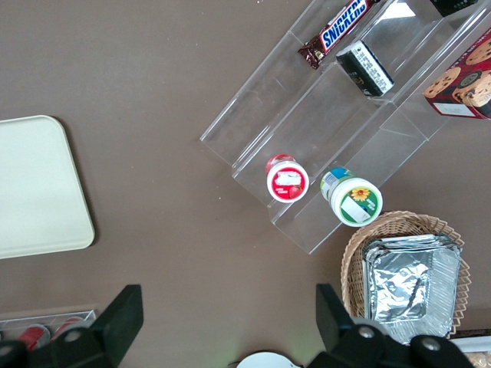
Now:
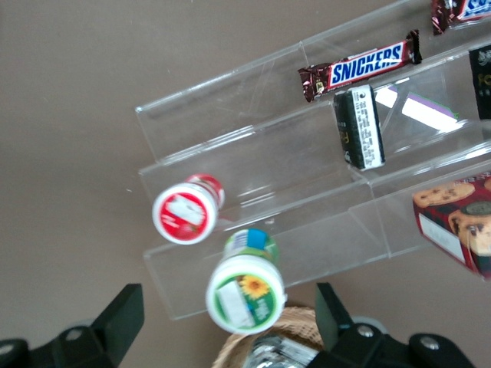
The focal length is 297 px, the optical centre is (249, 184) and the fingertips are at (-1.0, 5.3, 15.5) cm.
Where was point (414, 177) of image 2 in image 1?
[418, 80]
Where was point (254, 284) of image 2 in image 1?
[359, 192]
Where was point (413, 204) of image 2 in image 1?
[426, 99]
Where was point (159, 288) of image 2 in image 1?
[291, 239]
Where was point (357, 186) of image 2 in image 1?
[384, 107]
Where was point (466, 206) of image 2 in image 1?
[460, 83]
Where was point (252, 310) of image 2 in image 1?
[366, 207]
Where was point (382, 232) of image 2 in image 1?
[415, 127]
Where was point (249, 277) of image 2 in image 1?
[354, 190]
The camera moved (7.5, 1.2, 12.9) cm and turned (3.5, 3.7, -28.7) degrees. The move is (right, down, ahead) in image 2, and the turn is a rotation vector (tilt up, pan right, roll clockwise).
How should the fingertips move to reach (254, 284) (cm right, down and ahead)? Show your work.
Match in image 1: (359, 192)
Lens distortion: small
With the camera's turn undone = (359, 192) rotated by (-3.5, -3.7, 28.7) degrees = (318, 256)
Shift in x = 318 - 254 = 64 px
Pixels from centre = 318 - 249 = 69 px
Depth = (focal length * move right - pixels from centre * move ahead) / shift = (297 * 7.5 - 69 * 12.9) / 64 = (2227.5 - 890.1) / 64 = 1337.4 / 64 = 20.9 cm
Right of the camera = (x - centre x) * depth / focal length = (254 - 249) * 20.9 / 297 = 0.4 cm
Down from the camera = (y - centre y) * depth / focal length = (284 - 184) * 20.9 / 297 = 7.0 cm
From the fingertips = (right, down, depth) - fingertips = (0.4, 7.0, 20.9) - (-1.0, 5.3, 15.5) = (1.4, 1.7, 5.4) cm
Is that point where the fingertips would close? no
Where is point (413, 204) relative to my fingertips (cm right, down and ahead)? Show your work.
Match in image 1: (426, 99)
Lens distortion: small
With the camera's turn undone = (426, 99) rotated by (-3.5, -3.7, 28.7) degrees = (414, 206)
Shift in y = 206 - 204 = 2 px, too small to triangulate
Estimated depth ~ 26.8 cm
Right of the camera ~ 15.0 cm
Down from the camera ~ 1.8 cm
From the fingertips = (right, down, depth) - fingertips = (15.0, 1.8, 26.8) - (-1.0, 5.3, 15.5) = (16.0, -3.5, 11.3) cm
Is that point where the fingertips would close? no
